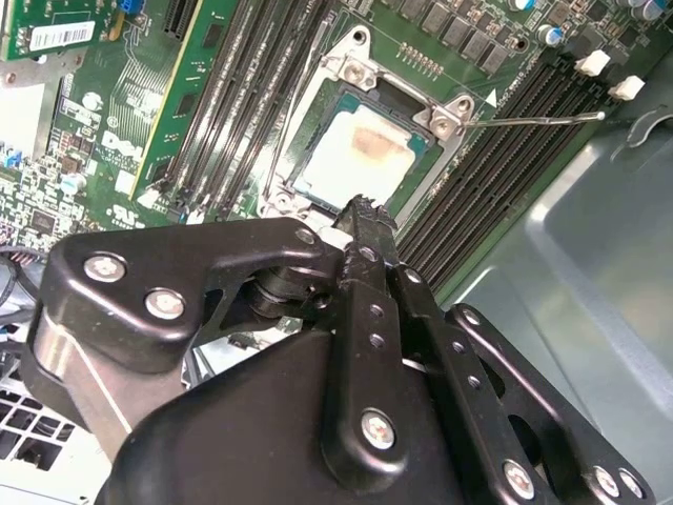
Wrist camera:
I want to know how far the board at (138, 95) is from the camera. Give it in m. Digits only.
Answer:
0.188
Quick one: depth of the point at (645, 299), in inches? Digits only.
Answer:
5.7
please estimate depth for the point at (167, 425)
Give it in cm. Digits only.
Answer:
5.4
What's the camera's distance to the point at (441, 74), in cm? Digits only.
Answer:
18.2
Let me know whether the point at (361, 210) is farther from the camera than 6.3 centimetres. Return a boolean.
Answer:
True
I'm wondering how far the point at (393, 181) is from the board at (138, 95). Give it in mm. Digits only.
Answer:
124
